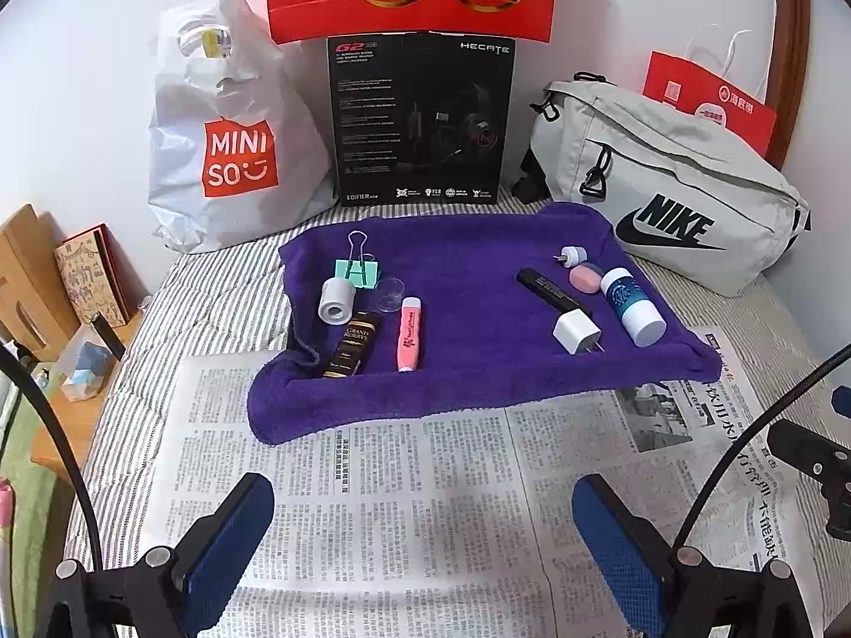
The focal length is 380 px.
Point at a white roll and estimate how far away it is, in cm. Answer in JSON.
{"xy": [335, 310], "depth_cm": 31.0}
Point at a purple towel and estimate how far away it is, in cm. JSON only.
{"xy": [491, 351], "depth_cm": 29.9}
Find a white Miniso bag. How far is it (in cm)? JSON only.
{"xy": [240, 161], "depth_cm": 30.9}
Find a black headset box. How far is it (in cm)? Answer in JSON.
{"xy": [420, 103], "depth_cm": 35.3}
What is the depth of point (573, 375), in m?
0.259
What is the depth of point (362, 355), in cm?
28.8
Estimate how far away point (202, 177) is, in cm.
31.7
